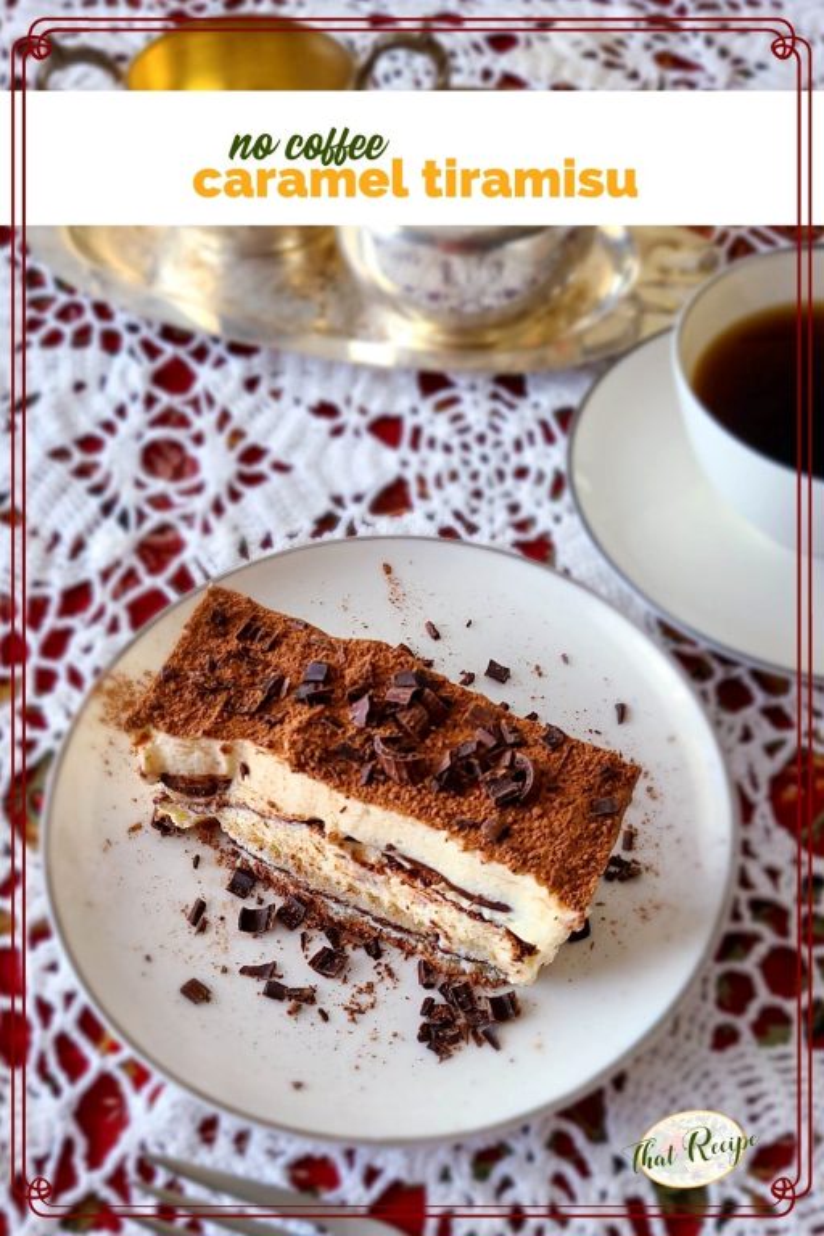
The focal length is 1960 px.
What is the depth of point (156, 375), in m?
0.780
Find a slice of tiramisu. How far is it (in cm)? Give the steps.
Position in the image: (379, 786)
Opposite edges: (156, 679), (591, 892)
Span in pixels = √((591 − 156)² + (892 − 679)²) = 484 px
Real span ≈ 12.7 cm
Distance = focal length × real span ÷ span in pixels = 1960 × 12.7 ÷ 484 = 51.4 cm
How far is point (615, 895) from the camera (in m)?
0.550
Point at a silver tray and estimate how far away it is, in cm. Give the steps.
Position in the image: (356, 317)
Opposite edges: (32, 250), (675, 313)
Span in pixels = √((675 − 32)² + (313 − 250)²) = 646 px
Real span ≈ 26.7 cm
Distance = focal length × real span ÷ span in pixels = 1960 × 26.7 ÷ 646 = 81.0 cm
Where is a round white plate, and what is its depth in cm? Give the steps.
Position in the image: (383, 1045)
Opposite edges: (94, 1001), (707, 721)
Span in pixels = √((707 − 94)² + (1001 − 721)²) = 674 px
Real span ≈ 18.6 cm
Distance = focal length × real span ÷ span in pixels = 1960 × 18.6 ÷ 674 = 54.1 cm
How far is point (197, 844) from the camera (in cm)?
51.7
